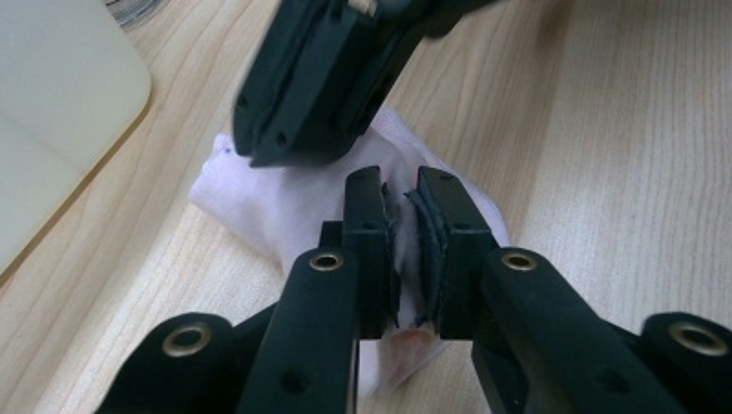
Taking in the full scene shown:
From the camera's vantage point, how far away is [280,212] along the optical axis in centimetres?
10.6

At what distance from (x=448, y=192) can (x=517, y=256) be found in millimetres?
23

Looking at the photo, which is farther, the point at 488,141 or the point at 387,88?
the point at 488,141

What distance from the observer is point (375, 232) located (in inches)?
2.97

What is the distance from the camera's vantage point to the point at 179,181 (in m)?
0.150

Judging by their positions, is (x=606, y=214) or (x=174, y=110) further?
(x=174, y=110)

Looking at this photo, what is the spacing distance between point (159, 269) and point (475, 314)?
0.353 ft

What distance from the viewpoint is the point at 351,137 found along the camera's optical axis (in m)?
0.090

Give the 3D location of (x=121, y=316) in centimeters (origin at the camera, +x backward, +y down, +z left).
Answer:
(-12.9, 3.6, 7.9)

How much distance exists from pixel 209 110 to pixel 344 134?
0.101 metres

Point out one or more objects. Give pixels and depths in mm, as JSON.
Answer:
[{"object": "cloth", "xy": [285, 196], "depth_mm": 105}]

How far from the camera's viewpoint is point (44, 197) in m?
0.140

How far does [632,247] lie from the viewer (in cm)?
11.8

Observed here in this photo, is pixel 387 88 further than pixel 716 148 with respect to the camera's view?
No

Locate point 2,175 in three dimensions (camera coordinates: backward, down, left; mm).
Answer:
(-125, -10, 114)

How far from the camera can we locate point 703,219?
118 mm

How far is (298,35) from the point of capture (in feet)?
0.262

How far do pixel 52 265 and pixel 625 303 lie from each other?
187 millimetres
